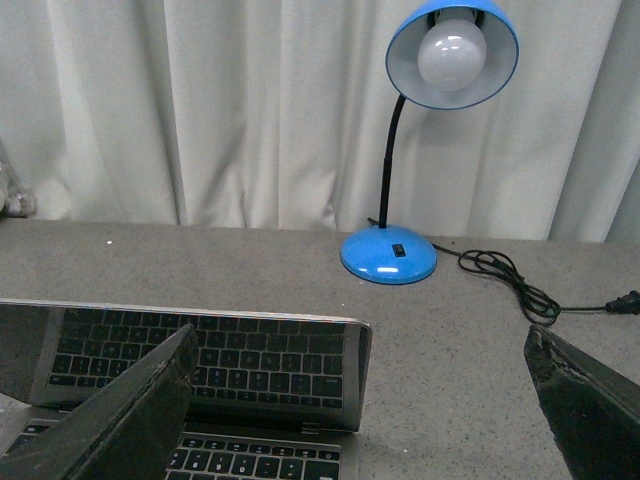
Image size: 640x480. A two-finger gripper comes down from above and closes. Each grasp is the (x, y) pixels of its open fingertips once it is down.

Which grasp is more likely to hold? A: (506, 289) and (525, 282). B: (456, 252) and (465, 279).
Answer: A

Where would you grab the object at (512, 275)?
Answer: [[502, 289], [526, 275]]

